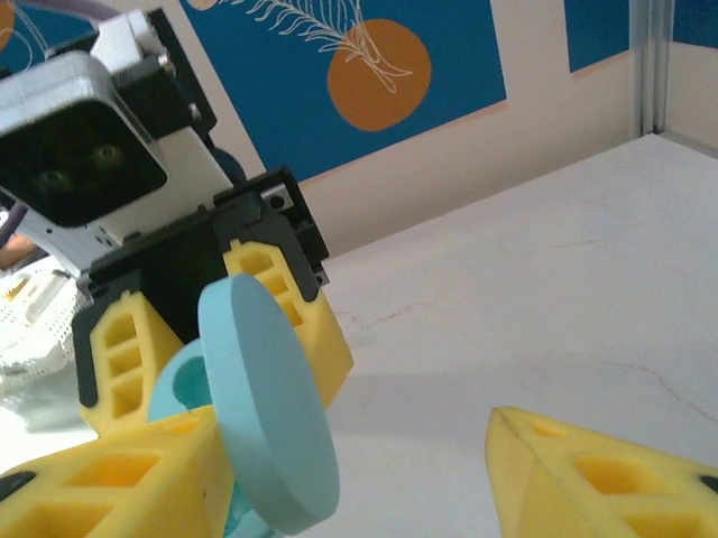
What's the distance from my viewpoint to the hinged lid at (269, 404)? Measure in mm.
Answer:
About 88 mm
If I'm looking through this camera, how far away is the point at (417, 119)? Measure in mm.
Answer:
About 721 mm
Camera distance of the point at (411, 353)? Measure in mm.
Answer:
About 537 mm
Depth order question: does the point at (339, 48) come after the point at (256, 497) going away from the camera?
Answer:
Yes
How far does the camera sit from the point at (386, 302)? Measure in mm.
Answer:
About 630 mm
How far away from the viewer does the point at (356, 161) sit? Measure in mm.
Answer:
About 746 mm
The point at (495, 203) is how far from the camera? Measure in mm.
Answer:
About 729 mm
